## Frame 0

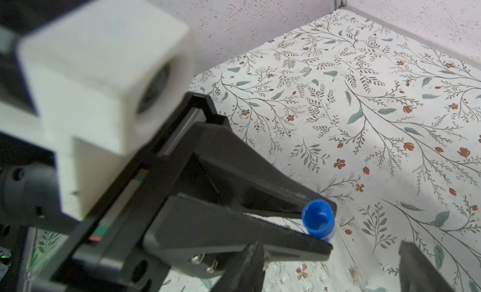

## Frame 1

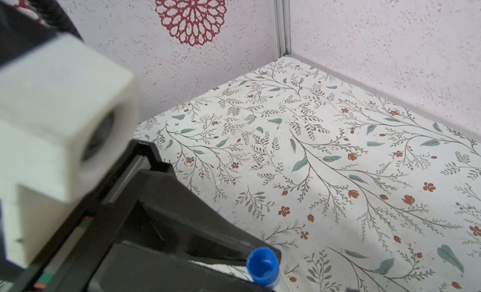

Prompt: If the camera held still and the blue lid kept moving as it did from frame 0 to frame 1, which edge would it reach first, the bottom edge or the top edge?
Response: the bottom edge

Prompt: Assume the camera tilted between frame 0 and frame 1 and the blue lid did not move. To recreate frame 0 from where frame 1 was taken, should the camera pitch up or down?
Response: down

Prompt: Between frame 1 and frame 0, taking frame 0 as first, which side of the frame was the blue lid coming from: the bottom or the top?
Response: the top

